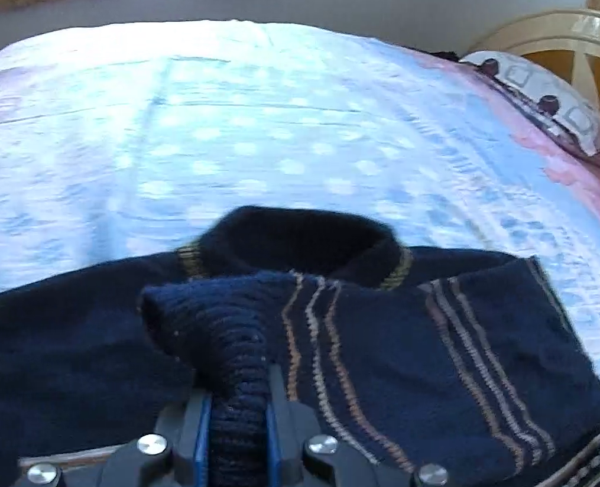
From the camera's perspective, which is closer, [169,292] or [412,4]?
[169,292]

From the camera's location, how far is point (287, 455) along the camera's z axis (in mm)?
74

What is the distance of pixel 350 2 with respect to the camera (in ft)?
5.47

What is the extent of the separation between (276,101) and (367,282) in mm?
347

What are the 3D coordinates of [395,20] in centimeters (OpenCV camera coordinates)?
(60.9, -129.8, 177.8)

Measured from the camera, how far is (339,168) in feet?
1.28

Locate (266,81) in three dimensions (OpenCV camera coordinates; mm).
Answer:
(-45, -269, 554)

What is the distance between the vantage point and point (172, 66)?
537mm

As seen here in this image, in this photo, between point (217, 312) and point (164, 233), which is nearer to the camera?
point (217, 312)

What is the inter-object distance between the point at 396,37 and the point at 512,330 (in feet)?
6.90

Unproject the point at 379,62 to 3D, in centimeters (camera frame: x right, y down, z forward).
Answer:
(21.2, -45.1, 81.0)

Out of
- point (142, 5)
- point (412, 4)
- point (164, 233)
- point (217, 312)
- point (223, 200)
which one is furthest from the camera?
point (412, 4)

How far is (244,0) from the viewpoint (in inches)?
61.40

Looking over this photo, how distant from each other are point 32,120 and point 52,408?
424 mm

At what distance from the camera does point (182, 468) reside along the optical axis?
0.07 metres

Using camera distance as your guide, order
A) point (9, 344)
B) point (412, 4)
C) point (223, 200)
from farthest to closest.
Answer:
point (412, 4) > point (223, 200) > point (9, 344)

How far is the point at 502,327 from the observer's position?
0.25 meters

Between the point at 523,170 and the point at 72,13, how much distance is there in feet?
6.60

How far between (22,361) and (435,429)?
0.26 metres

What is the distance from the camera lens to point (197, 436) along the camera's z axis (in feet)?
0.26

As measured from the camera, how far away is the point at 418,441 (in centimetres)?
18.0

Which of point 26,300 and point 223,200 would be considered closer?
point 26,300

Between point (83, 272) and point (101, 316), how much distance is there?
0.03m
